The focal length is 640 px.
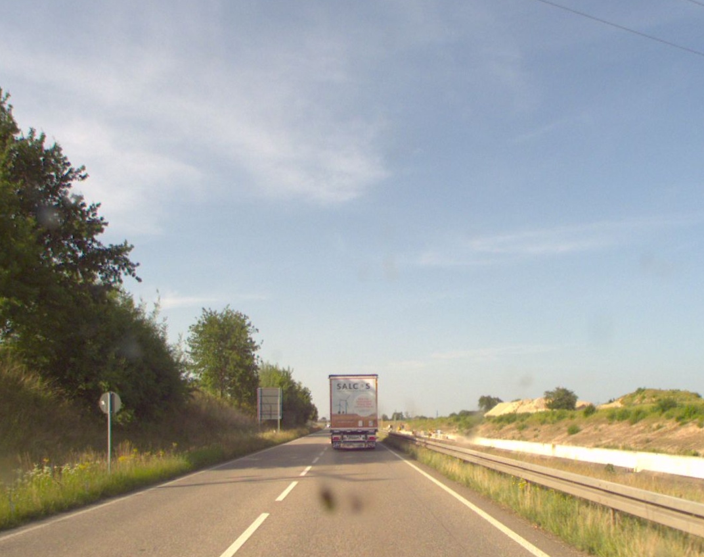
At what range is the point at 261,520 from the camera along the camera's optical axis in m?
9.70

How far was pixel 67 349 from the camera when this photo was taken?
2795 centimetres

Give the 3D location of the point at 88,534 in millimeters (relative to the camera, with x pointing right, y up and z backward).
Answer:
(-3916, -3675, -8796)

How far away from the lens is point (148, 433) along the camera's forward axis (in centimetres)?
2970

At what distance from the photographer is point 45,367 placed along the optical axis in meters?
27.2

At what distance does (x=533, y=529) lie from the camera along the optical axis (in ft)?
27.4

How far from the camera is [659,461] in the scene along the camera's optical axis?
6173 cm

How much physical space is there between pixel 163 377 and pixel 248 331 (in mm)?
36434

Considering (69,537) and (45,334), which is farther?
(45,334)

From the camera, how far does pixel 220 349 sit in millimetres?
68935

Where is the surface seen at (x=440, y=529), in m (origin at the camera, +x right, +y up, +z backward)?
(1.25, -3.44, -8.45)

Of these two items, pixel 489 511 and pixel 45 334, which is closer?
pixel 489 511

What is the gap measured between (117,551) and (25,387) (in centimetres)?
1820

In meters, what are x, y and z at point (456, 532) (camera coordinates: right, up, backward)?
(1.43, -3.41, -8.27)

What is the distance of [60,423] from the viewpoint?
22.5 meters

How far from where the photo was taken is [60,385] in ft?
88.7

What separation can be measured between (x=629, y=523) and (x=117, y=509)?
358 inches

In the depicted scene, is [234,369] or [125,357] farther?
[234,369]

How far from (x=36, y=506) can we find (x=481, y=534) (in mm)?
7873

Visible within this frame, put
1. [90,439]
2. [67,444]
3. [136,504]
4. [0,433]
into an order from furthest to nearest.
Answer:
[90,439]
[67,444]
[0,433]
[136,504]

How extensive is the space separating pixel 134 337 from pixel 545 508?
2580cm

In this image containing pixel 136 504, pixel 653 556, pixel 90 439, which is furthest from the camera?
pixel 90 439

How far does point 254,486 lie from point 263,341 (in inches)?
2176
